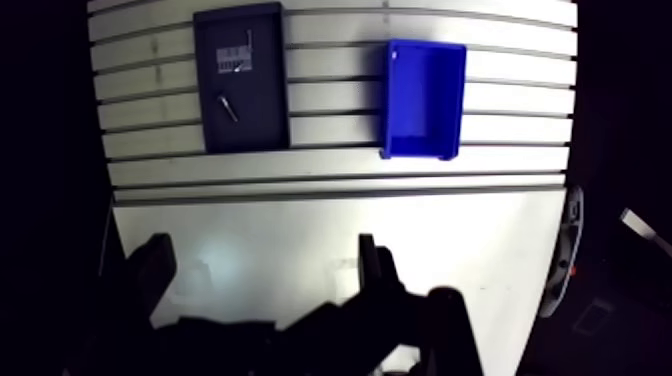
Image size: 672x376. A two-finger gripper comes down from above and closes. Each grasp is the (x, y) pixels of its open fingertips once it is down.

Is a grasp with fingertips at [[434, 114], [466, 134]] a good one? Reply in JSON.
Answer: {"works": true}

